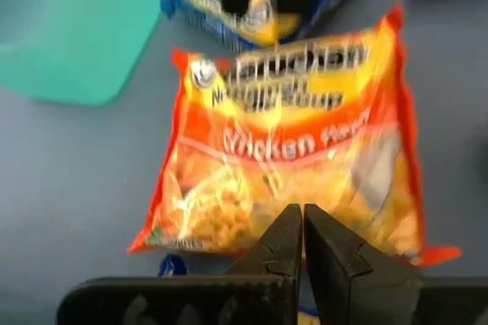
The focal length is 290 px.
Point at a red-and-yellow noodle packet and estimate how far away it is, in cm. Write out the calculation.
Pixel: (294, 126)
Endpoints: (158, 185), (415, 135)
Apparent size = √((415 − 158)² + (185 − 135)²) = 262 px
True size ≈ 11.3 cm
Depth = focal length × true size / apparent size = 290 × 11.3 / 262 = 12.5 cm
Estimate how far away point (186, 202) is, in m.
0.123
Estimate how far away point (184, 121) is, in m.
0.140
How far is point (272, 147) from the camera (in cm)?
12.0
